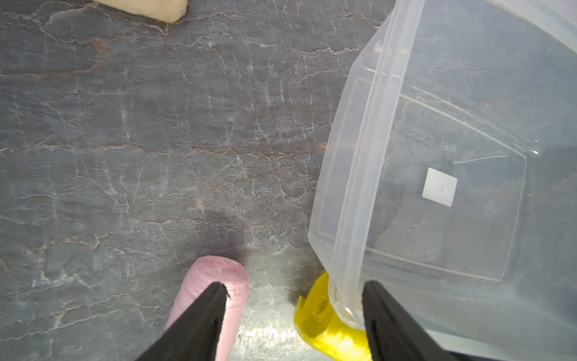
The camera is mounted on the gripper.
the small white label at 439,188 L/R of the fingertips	right
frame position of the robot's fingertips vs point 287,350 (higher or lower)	higher
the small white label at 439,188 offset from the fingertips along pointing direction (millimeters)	129
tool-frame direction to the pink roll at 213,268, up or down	down
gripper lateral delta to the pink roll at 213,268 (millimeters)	left by 53
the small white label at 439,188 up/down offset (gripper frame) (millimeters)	down by 22
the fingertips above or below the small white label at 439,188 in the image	below
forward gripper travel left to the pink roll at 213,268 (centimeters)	3.6
